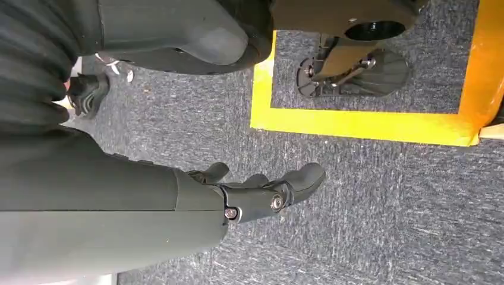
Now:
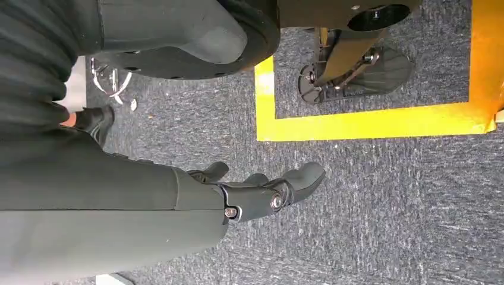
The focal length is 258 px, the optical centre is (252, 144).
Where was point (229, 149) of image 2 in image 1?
[221, 133]
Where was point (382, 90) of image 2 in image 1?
[377, 92]
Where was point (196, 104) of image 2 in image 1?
[193, 83]
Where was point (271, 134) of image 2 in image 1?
[264, 122]
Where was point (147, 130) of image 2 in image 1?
[142, 103]
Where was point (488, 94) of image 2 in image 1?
[477, 108]
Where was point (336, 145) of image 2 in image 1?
[326, 141]
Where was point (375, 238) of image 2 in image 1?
[352, 233]
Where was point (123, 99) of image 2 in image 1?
[120, 69]
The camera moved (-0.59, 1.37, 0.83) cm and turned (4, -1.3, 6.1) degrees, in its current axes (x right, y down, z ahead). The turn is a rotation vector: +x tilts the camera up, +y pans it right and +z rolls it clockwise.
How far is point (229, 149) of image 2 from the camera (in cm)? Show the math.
Same point in image 1: (221, 133)
Lens distortion: small
Corrected for the turn = (221, 133) rotated by (-4, 1.3, -6.1) degrees = (227, 154)
Shift in y = 154 - 149 = 5 px, too small to triangulate
Depth by eye ≈ 82.2 cm
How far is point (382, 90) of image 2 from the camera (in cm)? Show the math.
Same point in image 1: (377, 92)
Lens distortion: small
Corrected for the turn = (377, 92) rotated by (-4, 1.3, -6.1) degrees = (377, 97)
Shift in y = 97 - 90 = 7 px, too small to triangulate
Depth by eye ≈ 56.3 cm
